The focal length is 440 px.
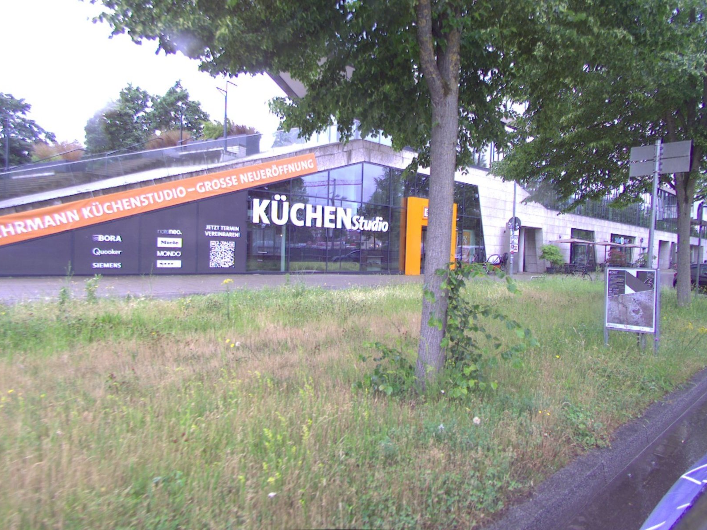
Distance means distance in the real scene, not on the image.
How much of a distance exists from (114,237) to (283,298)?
8677mm

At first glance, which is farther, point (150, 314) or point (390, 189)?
point (390, 189)

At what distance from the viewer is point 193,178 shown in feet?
52.9

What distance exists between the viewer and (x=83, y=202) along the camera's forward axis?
550 inches

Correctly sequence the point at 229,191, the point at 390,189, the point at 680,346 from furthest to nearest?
the point at 390,189 → the point at 229,191 → the point at 680,346

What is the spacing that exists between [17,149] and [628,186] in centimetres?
4505

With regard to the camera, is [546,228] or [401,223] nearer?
[401,223]

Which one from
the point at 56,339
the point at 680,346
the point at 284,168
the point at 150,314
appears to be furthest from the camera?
the point at 284,168

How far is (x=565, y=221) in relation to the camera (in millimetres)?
36885

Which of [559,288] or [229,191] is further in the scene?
[229,191]

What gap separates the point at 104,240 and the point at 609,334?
1454 cm

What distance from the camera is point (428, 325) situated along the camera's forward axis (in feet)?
23.1

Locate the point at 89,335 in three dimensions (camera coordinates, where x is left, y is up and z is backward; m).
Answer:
(3.34, -0.86, -5.46)

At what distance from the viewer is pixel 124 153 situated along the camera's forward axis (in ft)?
49.2

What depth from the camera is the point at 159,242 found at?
50.9 feet

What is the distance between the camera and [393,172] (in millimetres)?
40076

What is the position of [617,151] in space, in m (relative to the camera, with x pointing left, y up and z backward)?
(-7.38, 3.07, -12.44)

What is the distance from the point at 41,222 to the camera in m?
13.3

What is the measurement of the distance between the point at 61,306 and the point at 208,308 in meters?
2.27

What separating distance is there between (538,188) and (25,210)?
53.3 ft

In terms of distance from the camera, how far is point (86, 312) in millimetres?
6446

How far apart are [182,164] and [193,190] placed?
4.79 m

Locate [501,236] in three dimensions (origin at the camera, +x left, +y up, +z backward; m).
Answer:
(-10.08, 1.90, -30.13)
